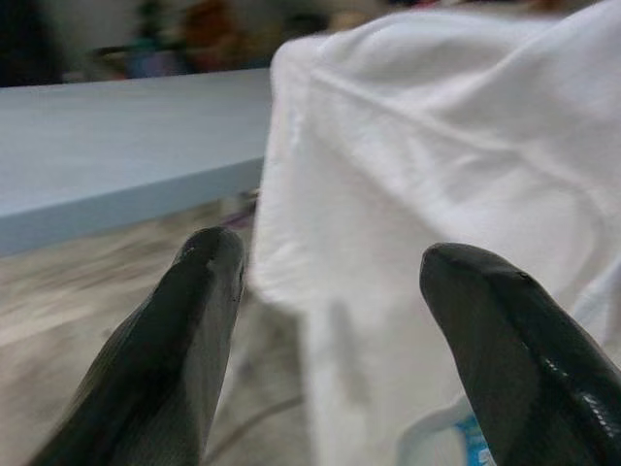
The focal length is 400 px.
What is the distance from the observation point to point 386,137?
208 mm

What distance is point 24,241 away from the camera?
0.371m

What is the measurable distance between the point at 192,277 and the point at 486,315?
55mm

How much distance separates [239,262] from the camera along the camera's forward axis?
0.294 ft

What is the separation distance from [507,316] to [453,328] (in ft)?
0.074

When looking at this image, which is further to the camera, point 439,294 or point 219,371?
point 439,294

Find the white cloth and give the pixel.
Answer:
(438, 193)

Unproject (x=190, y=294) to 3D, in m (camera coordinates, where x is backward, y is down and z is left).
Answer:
(-0.066, 0.011, 0.021)

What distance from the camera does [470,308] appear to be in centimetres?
8.0

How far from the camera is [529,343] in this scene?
62mm

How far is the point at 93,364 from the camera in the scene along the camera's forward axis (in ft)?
0.200

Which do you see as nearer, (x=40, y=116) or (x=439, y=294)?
(x=439, y=294)

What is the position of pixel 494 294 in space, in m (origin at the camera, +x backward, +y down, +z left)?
(-0.071, 0.012, -0.033)

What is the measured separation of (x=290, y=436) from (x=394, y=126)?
846 mm

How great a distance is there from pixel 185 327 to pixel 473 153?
132 millimetres

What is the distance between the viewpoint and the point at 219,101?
85.6 centimetres

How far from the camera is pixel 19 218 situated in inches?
14.38
